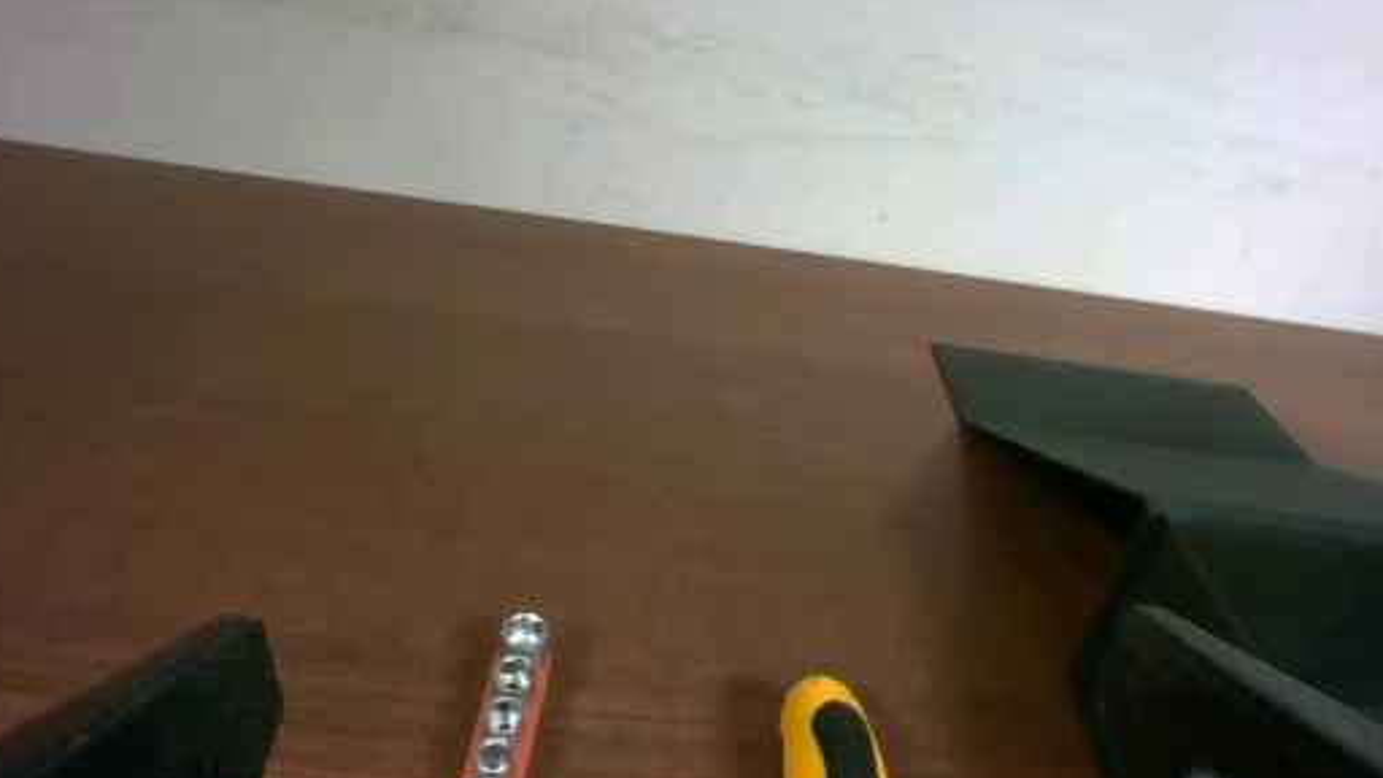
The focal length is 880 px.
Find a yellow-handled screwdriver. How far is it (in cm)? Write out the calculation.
Location: (836, 765)
Endpoints: (785, 757), (880, 751)
Size in pixels = √((880 − 785)² + (757 − 751)²) = 95 px
Actual size ≈ 2.7 cm
Distance = focal length × actual size / size in pixels = 880 × 2.7 / 95 = 25.0 cm
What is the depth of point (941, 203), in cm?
62.0
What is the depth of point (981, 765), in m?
0.29
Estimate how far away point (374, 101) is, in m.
0.58
